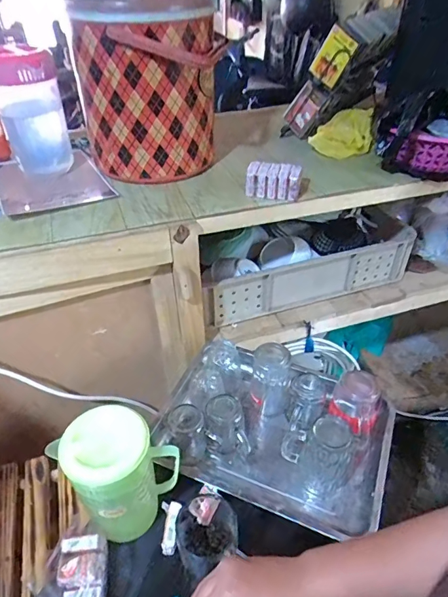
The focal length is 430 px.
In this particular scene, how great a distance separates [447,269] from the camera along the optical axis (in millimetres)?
1165

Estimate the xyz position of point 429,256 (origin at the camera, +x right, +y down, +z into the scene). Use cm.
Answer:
(56.6, -11.6, 117.2)

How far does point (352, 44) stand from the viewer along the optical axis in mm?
918

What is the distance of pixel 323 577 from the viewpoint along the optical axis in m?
0.398

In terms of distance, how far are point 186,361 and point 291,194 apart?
439 mm

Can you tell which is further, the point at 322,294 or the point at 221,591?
the point at 322,294

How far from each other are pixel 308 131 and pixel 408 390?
95.0cm

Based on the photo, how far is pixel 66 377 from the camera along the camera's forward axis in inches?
35.96

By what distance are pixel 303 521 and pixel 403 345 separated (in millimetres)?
1125

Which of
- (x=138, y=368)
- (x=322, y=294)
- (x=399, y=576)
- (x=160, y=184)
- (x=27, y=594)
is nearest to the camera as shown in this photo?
(x=399, y=576)

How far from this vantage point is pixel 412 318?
168.3cm

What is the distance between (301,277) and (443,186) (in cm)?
35.7

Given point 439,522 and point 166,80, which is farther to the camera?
point 166,80

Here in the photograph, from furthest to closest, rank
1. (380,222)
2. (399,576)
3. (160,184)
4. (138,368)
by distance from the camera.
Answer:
1. (380,222)
2. (138,368)
3. (160,184)
4. (399,576)

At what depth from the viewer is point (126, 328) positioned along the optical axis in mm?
919

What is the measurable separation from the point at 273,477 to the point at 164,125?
0.666m

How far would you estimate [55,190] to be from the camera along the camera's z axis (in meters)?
0.876

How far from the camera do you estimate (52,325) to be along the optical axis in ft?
2.757

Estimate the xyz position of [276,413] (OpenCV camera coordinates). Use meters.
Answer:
(0.100, 0.218, 0.808)

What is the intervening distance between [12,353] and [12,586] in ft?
1.294

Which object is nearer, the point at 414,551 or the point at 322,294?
the point at 414,551

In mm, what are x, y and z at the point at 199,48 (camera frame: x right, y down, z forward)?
(-44, -453, 771)

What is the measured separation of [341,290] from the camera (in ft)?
3.606
